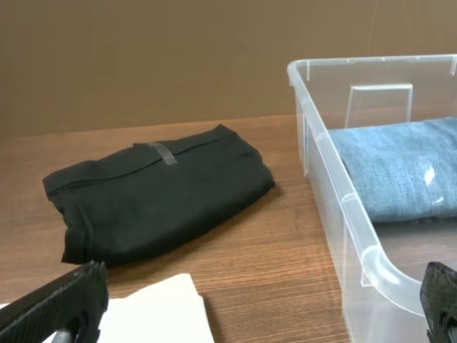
To look directly at the container seen at <359, 92>, should a person sharing the camera's viewpoint turn right or left?
Answer: right
Suppose the image is mirrored across its vertical midline. Is the black garment seen at <140, 203> then left or right of centre?
Answer: right
